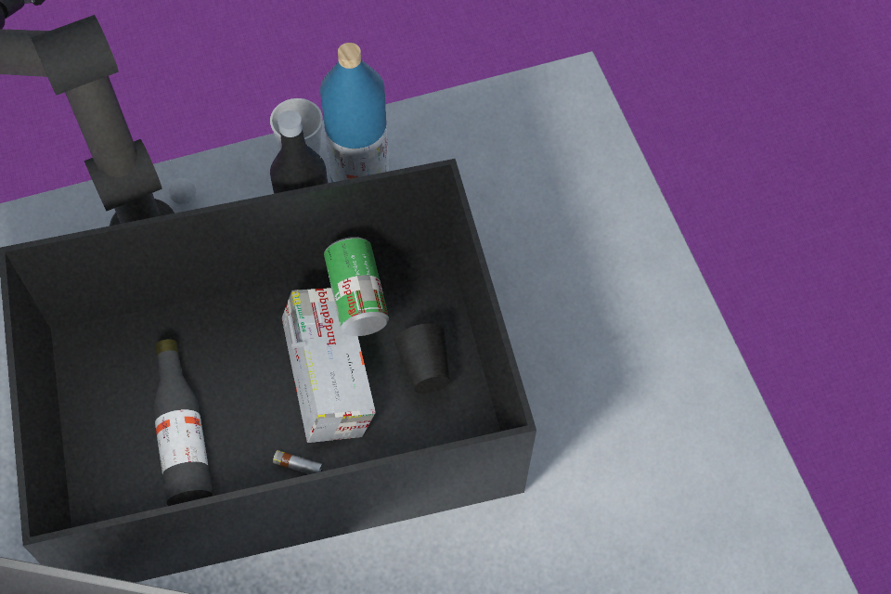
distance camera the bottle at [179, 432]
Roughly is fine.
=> 1.6 m
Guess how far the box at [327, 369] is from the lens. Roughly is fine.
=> 1.6 m
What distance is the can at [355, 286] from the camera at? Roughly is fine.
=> 1.6 m
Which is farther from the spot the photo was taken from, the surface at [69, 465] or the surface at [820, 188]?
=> The surface at [820, 188]
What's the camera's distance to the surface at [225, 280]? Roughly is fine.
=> 1.8 m
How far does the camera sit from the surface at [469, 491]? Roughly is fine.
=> 1.6 m
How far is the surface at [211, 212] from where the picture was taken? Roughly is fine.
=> 1.6 m
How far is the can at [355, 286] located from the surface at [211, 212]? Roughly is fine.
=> 0.2 m
